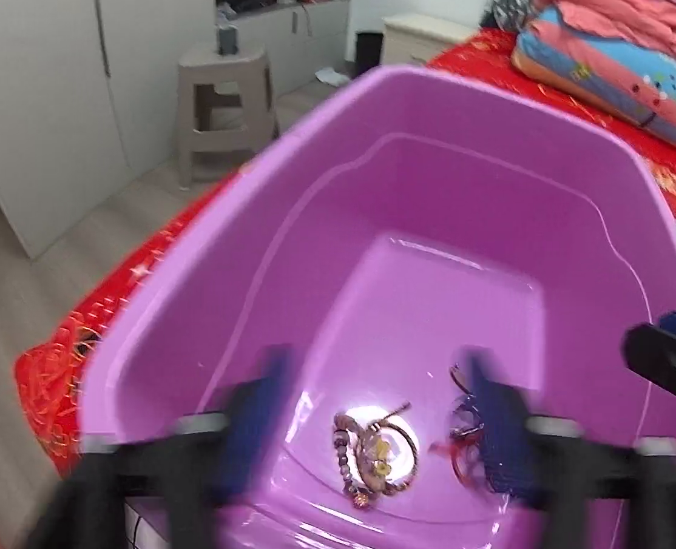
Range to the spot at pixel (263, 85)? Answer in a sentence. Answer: The distance between the lens and the spot at pixel (263, 85) is 1063 millimetres.
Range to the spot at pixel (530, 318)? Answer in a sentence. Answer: The distance between the lens and the spot at pixel (530, 318) is 345 millimetres.
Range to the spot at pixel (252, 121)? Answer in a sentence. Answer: The distance between the lens and the spot at pixel (252, 121) is 1147 millimetres.
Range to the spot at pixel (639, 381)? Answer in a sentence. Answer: The distance between the lens and the spot at pixel (639, 381) is 158 millimetres.
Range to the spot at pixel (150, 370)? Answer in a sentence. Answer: The distance between the lens and the spot at pixel (150, 370) is 121 millimetres.
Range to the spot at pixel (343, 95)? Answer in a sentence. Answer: The distance between the lens and the spot at pixel (343, 95) is 239 millimetres.
